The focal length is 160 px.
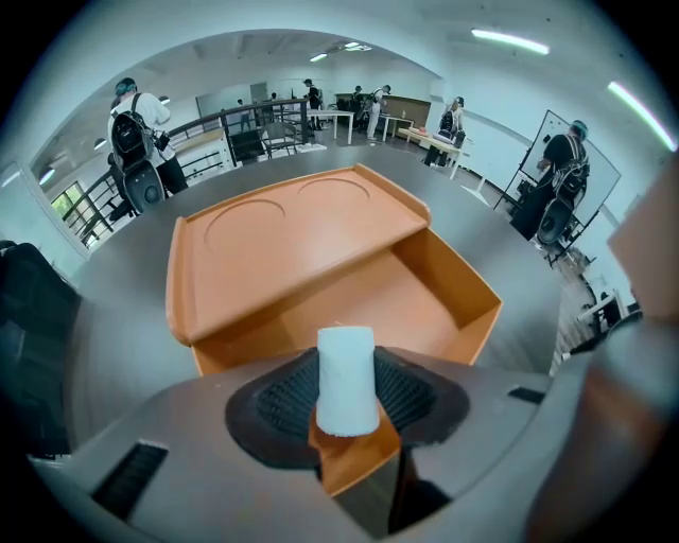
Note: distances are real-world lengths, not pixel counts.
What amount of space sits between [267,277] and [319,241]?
5.4 centimetres

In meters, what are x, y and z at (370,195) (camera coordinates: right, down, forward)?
(0.036, -0.095, 0.188)

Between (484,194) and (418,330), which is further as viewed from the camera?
(484,194)

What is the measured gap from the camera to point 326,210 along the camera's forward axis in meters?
0.165

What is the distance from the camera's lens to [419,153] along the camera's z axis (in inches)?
124.14

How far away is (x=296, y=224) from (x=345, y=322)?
4.40 inches

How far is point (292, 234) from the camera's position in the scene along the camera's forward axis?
143mm

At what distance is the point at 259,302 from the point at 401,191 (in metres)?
0.193

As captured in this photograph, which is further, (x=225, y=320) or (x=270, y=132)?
(x=270, y=132)

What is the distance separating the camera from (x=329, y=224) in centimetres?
15.4

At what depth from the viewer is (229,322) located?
99 mm

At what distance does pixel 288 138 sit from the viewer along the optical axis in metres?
2.119

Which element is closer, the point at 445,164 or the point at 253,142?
the point at 253,142

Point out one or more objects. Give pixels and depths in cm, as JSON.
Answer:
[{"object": "orange box", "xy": [308, 244], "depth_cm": 13.8}, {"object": "white roll", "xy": [345, 380], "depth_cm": 10.0}]

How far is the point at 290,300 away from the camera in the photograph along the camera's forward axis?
157mm

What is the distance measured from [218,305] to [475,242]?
41.7 centimetres

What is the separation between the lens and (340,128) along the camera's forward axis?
3.992m

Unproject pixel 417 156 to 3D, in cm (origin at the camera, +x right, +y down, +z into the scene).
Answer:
(167.8, -258.1, 293.6)
